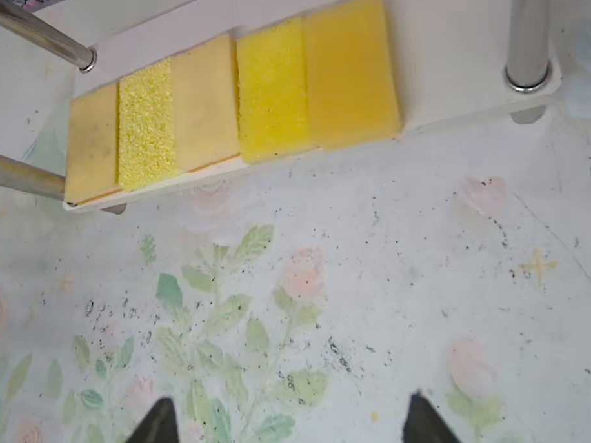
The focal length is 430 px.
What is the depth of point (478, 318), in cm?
34.8
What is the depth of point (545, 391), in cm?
31.8
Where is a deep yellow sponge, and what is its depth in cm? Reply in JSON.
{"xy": [273, 124], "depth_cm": 37.5}
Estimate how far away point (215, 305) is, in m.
0.451
